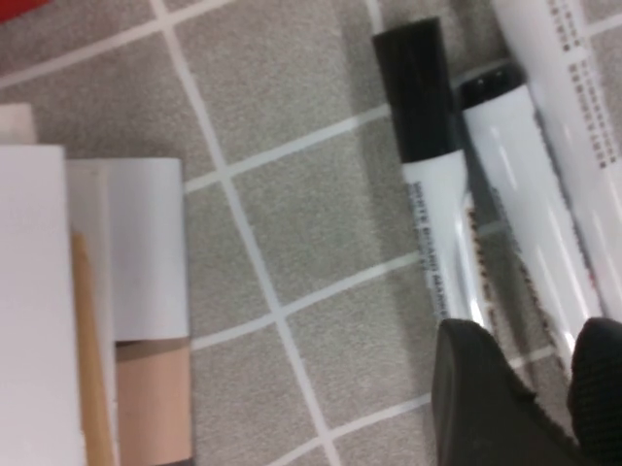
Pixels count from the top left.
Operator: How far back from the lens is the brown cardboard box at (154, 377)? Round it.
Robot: About 15 centimeters.
